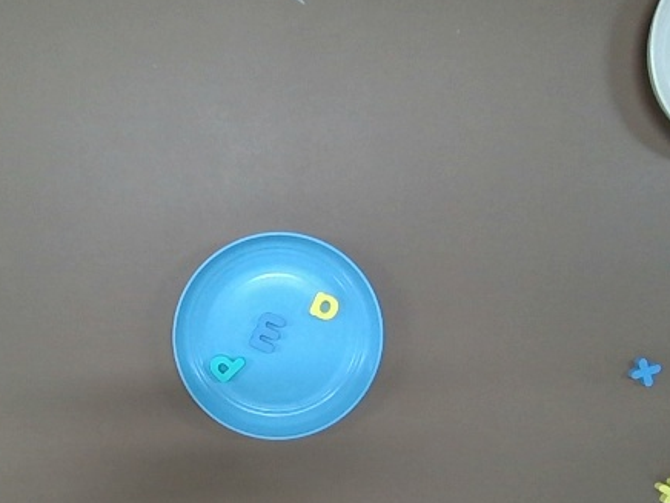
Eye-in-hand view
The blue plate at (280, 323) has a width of 19.7 cm.
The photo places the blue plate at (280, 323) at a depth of 57.4 cm.
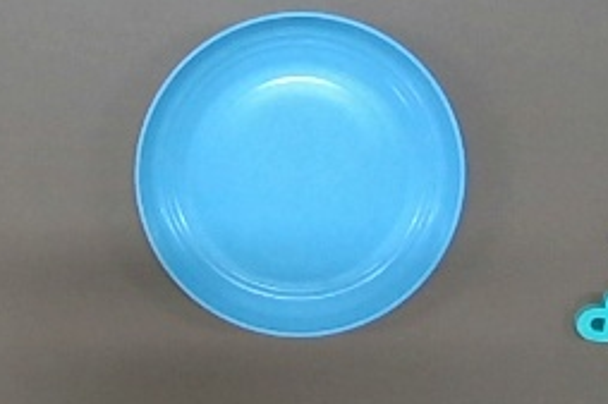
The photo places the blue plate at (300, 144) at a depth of 57.1 cm.
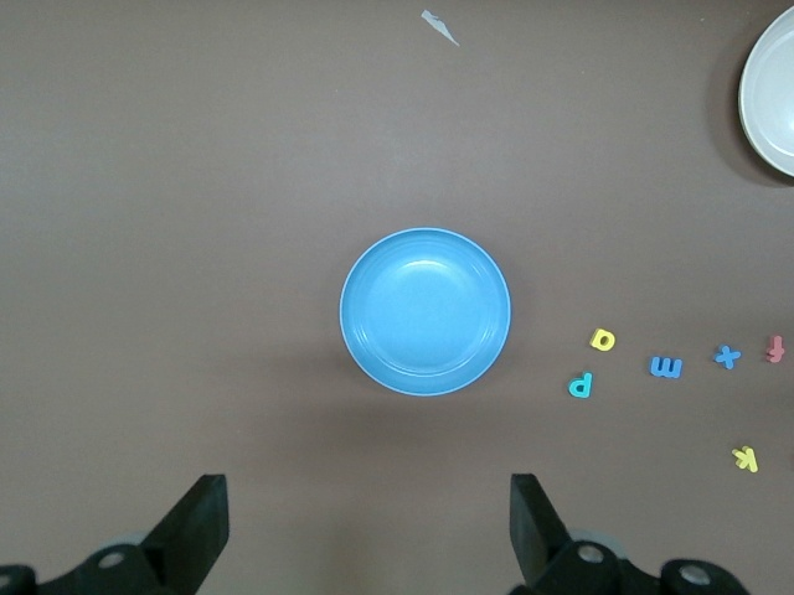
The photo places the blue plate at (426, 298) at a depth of 57.1 cm.
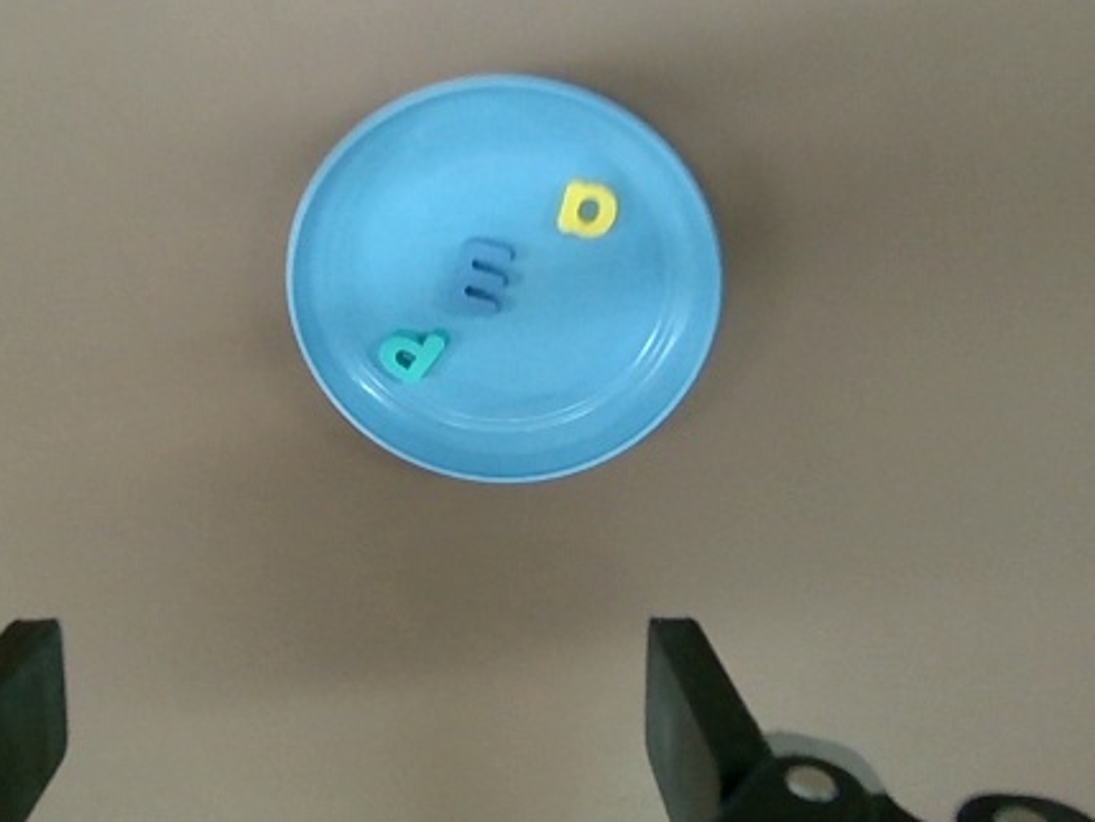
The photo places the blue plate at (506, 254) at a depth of 45.8 cm.
